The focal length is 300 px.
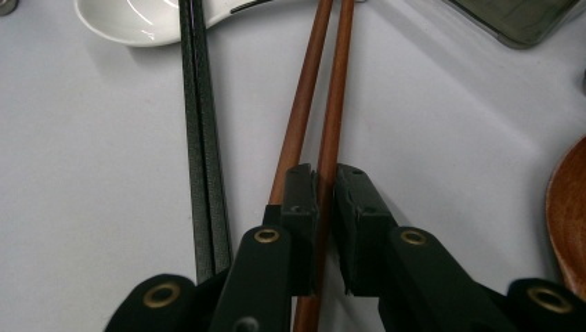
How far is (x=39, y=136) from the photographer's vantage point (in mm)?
135

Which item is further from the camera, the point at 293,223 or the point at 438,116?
the point at 438,116

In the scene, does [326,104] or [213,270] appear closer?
[213,270]

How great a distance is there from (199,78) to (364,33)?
0.260ft

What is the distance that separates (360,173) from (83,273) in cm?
10.6

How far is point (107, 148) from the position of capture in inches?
5.11

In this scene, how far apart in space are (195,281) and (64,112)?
0.11m

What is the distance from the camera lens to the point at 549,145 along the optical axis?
0.371ft

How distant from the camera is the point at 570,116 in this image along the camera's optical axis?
0.384 feet

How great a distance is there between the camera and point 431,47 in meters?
0.14

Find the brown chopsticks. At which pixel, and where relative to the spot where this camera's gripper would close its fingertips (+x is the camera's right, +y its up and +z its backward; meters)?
(335, 104), offset (0.007, 0.030, -0.001)

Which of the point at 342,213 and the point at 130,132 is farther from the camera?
the point at 130,132

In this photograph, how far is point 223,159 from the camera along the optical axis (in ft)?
0.40

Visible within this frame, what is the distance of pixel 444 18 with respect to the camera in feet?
0.46

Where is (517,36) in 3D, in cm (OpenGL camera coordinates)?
(9.5, 5.5, -12.7)

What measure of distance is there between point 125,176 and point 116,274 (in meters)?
0.04

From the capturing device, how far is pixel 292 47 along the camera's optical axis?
0.468ft

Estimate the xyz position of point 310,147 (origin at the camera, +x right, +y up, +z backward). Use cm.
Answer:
(0.6, 0.7, -11.1)
